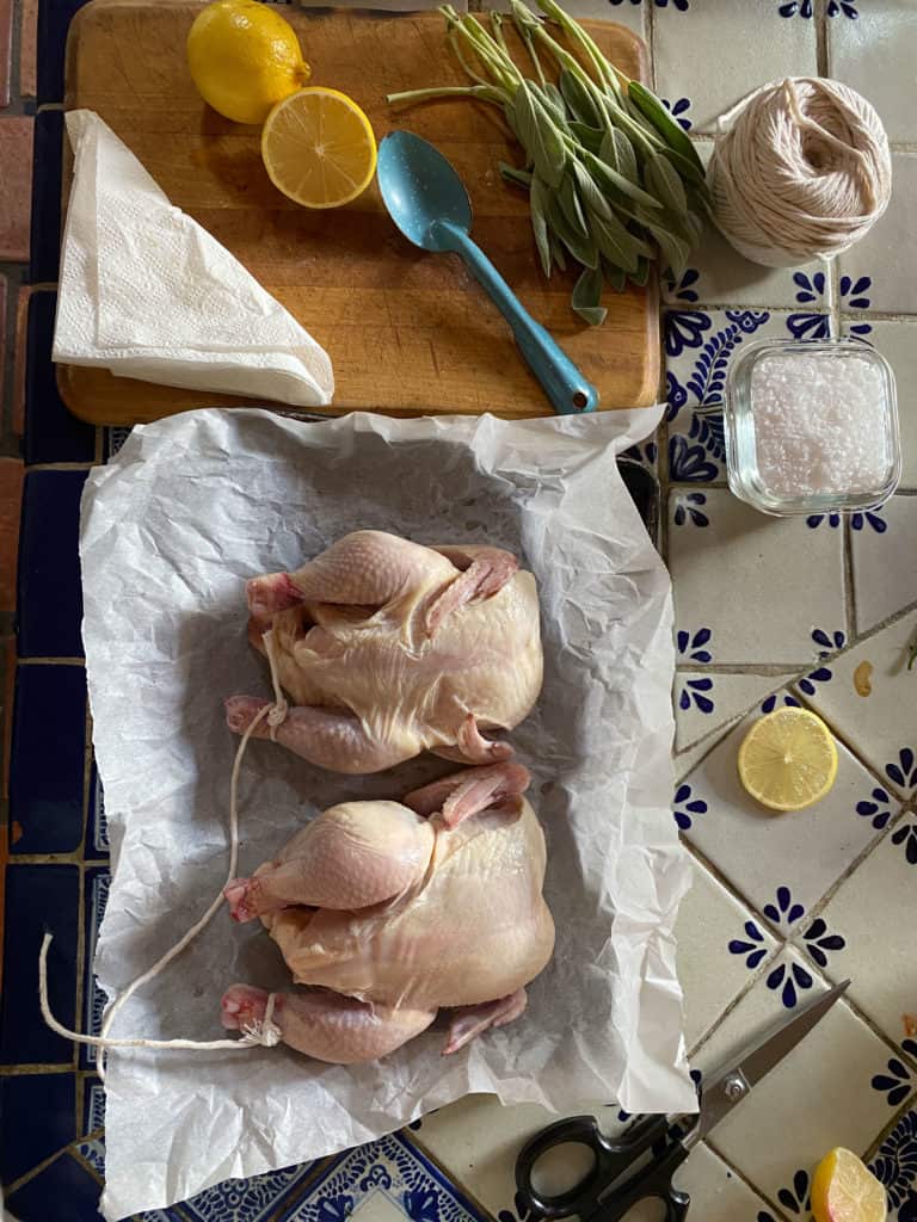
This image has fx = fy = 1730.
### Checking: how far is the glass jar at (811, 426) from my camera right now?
0.925 m

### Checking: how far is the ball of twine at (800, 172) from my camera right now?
0.904 m

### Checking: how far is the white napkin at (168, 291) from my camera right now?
0.909 m

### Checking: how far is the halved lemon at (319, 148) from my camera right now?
0.913 m

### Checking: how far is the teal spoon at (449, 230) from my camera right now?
0.936 m

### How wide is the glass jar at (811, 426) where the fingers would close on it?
0.106 m

